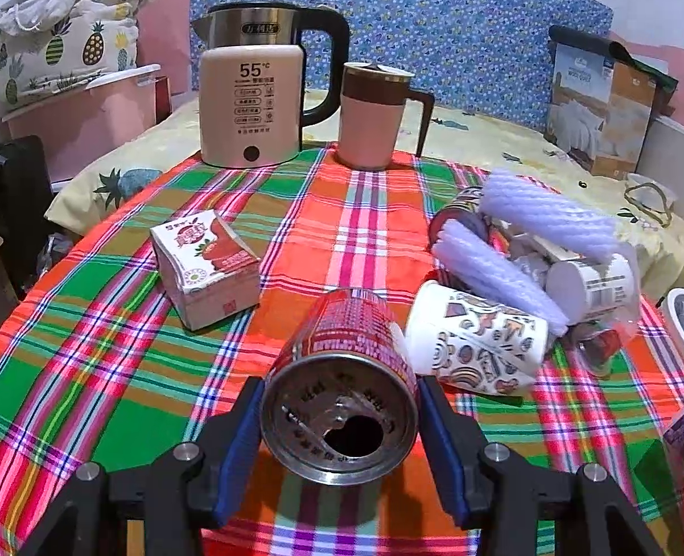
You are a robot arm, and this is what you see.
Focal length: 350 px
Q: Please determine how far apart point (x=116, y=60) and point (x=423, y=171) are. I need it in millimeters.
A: 952
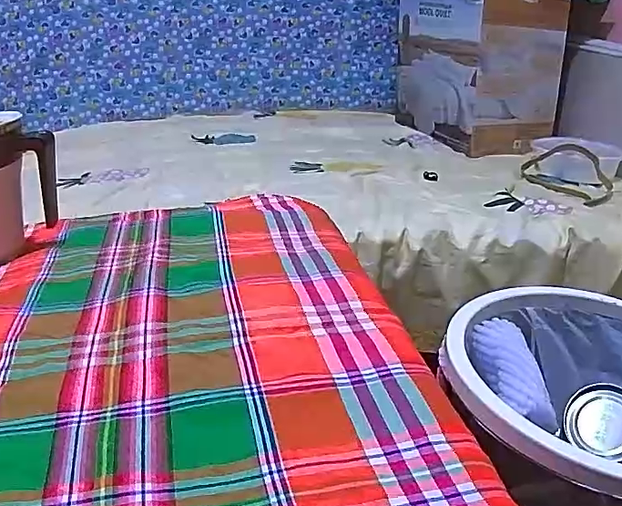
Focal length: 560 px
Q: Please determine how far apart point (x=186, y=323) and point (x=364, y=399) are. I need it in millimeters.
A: 138
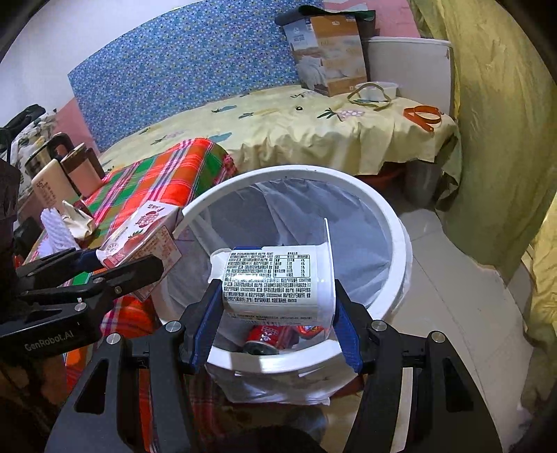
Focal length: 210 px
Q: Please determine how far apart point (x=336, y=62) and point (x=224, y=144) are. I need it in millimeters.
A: 842
